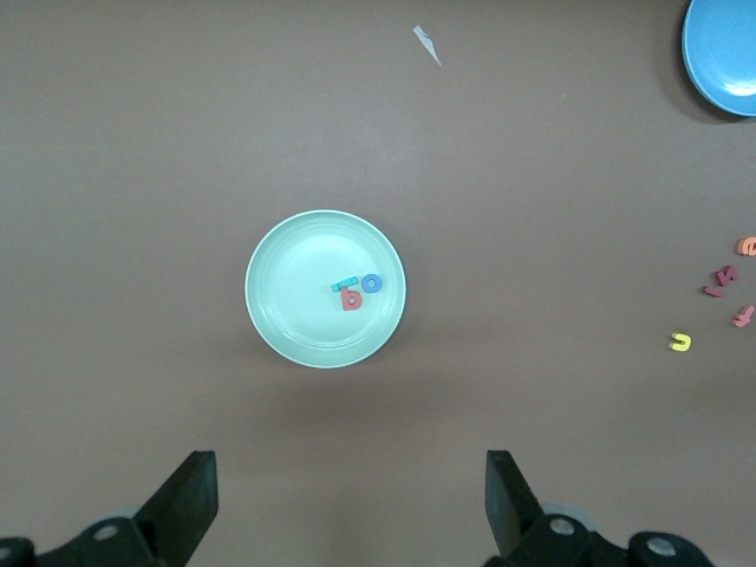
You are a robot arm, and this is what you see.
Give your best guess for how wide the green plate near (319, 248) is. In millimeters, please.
196 millimeters

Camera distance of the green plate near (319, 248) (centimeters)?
57.7 centimeters

